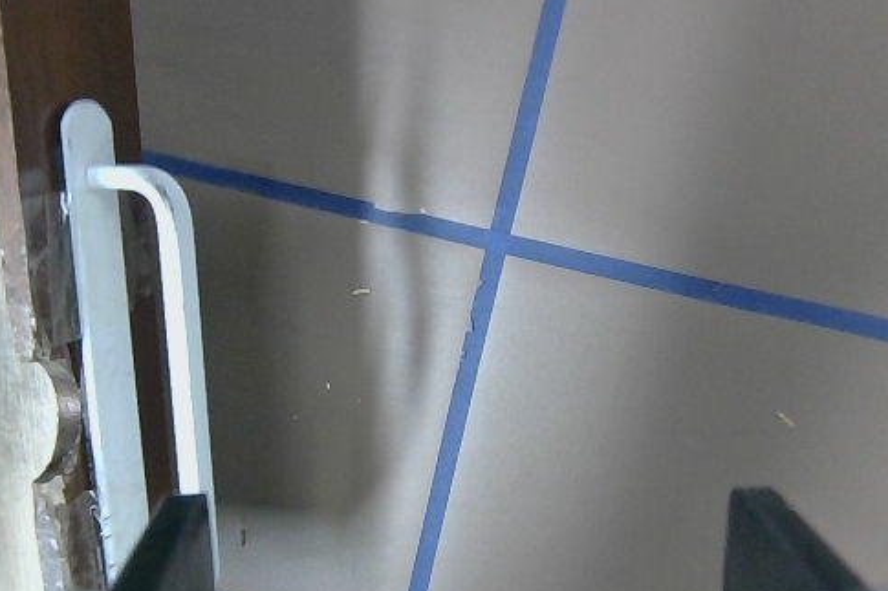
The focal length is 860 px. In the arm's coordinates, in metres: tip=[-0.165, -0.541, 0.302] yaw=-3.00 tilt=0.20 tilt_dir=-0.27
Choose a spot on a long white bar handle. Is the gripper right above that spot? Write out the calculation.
Long white bar handle: pixel (94, 180)
Spot straight below the gripper: (539, 319)
Offset right in the picture ≈ -0.129 m
Offset up in the picture ≈ 0.065 m
Picture right, in the arm's axes = (cos(yaw), sin(yaw)) = (cos(-3.00), sin(-3.00)) = (-0.990, -0.141)
Picture up, in the arm's axes = (-sin(yaw), cos(yaw)) = (0.141, -0.990)
Move = offset right × picture right + offset up × picture up = -0.129 × (-0.990, -0.141) + 0.065 × (0.141, -0.990) = (0.137, -0.046) m
Goal = tip + move = (-0.165, -0.541) + (0.137, -0.046) = (-0.028, -0.587) m
Distance to move = √(0.137² + (-0.046)²) = 0.145 m
Lined up (within 0.02 m)? 0.145 ≥ 0.02, so no
